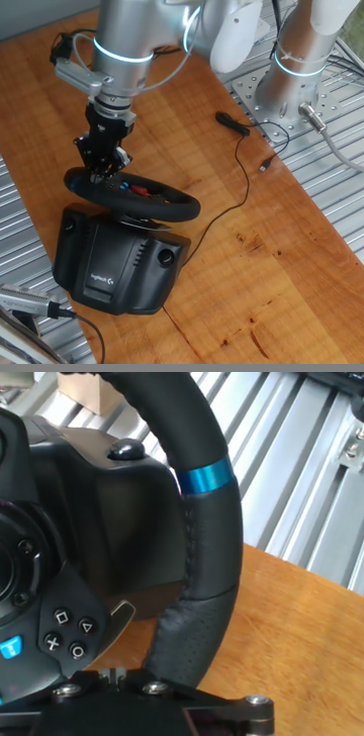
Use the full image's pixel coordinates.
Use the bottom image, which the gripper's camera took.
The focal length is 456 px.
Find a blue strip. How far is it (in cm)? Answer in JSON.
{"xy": [208, 476], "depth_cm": 19.7}
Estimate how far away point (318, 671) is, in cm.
37.5
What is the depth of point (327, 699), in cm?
36.5
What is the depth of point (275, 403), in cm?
52.1
